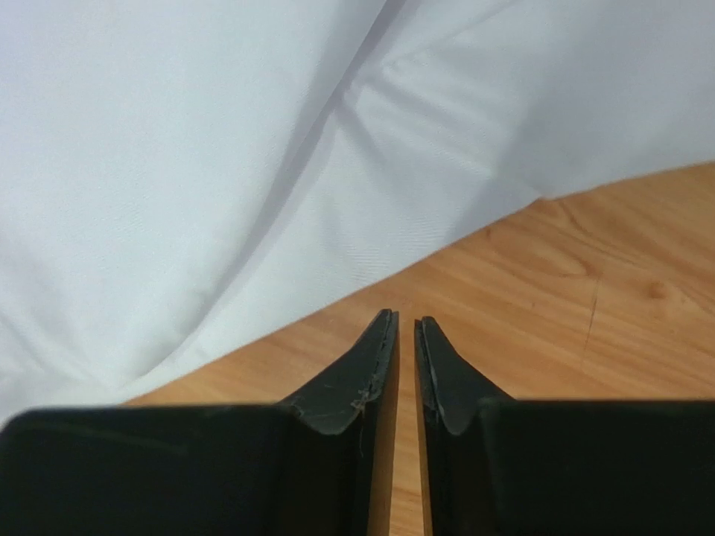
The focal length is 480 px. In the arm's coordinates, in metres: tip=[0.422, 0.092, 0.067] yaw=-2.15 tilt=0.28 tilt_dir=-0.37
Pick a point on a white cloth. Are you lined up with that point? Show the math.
White cloth: at (214, 157)
Going straight down, the gripper lands at: (415, 237)
Offset right in the picture ≈ -0.074 m
Offset up in the picture ≈ 0.033 m
Picture right, in the arm's axes = (cos(yaw), sin(yaw)) = (cos(-2.15), sin(-2.15)) = (-0.547, -0.837)
Picture up, in the arm's axes = (-sin(yaw), cos(yaw)) = (0.837, -0.547)
Move = offset right × picture right + offset up × picture up = -0.074 × (-0.547, -0.837) + 0.033 × (0.837, -0.547) = (0.068, 0.044) m
Goal = tip + move = (0.422, 0.092) + (0.068, 0.044) = (0.490, 0.136) m
Length of the move = √(0.068² + 0.044²) = 0.081 m
Lined up (within 0.02 m)? 0.081 ≥ 0.02, so no
